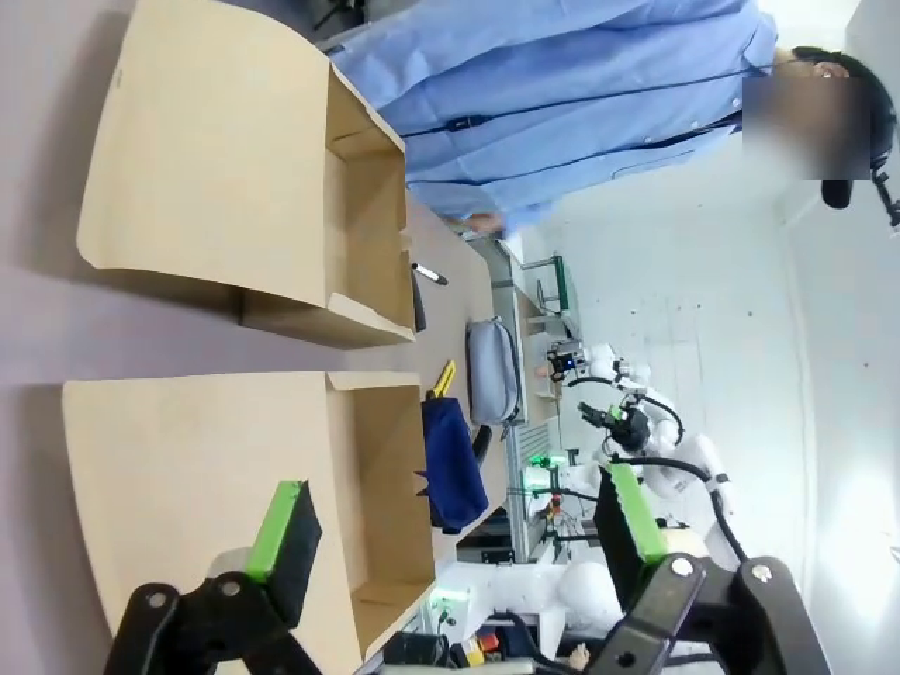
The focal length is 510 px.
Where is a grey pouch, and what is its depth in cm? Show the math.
Pixel: (495, 394)
Endpoints: (490, 320), (496, 424)
Apparent size = sqrt((496 - 490)^2 + (424 - 320)^2) = 104 px
True size: about 20.8 cm
Distance from the camera = focal length * true size / apparent size = 510 * 20.8 / 104 = 102.0 cm
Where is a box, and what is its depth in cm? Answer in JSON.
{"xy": [245, 172], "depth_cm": 31.9}
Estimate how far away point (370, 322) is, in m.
0.437
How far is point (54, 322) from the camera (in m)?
0.235
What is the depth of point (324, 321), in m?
0.414
